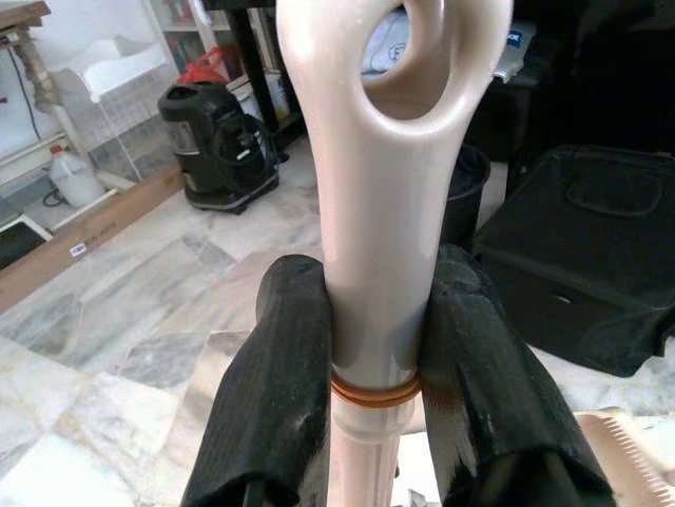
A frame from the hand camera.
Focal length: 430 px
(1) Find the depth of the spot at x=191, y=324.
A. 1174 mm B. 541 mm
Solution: A
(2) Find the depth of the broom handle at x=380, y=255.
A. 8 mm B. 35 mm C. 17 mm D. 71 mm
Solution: D
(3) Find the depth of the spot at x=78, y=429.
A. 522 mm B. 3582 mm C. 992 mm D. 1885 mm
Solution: C
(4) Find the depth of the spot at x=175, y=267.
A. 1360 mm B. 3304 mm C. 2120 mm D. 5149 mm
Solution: A
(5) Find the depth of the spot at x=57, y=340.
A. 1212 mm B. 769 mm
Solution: A
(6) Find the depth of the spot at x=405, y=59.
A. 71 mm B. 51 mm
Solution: A
